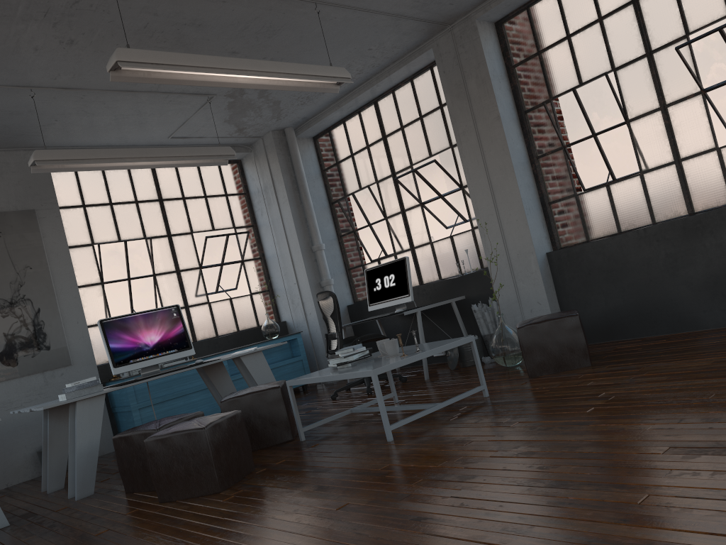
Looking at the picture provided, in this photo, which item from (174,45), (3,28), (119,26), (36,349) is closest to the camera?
(3,28)

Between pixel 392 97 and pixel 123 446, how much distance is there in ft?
15.9

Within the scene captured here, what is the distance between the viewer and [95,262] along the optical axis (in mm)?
7082

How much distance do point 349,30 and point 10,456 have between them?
506cm

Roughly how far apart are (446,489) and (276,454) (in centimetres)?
190

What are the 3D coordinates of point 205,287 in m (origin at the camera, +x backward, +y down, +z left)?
(-7.88, -0.04, 1.98)

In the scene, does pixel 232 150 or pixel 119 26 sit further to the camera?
pixel 232 150

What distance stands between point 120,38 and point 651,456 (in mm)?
4575

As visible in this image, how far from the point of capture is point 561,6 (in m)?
5.55

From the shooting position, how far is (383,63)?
21.7ft

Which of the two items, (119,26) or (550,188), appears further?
(550,188)

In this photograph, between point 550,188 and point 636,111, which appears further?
point 550,188

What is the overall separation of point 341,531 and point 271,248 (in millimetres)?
6164

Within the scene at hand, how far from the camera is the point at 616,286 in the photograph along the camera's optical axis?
5.45 meters

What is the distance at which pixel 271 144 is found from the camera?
7965mm

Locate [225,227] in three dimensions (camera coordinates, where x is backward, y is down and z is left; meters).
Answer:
(-8.24, -0.82, 1.80)

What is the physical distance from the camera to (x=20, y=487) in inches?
222

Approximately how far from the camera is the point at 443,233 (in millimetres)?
37916

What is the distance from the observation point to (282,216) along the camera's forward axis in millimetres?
8043

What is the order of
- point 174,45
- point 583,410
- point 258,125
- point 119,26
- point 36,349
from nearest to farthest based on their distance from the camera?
point 583,410 < point 119,26 < point 174,45 < point 36,349 < point 258,125

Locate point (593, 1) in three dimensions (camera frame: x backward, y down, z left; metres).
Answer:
(-5.33, -2.45, -1.96)

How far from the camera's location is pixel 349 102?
7.30m

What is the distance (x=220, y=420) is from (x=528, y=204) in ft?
11.7
